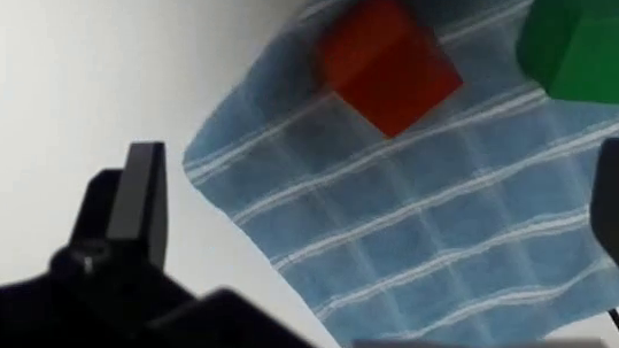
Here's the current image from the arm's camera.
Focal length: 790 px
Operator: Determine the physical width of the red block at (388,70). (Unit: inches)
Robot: Approximately 2.6 inches
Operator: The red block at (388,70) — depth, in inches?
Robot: Approximately 15.7 inches
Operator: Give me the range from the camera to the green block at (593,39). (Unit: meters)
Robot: Approximately 0.395 meters
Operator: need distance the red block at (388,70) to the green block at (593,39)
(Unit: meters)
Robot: Approximately 0.103 meters
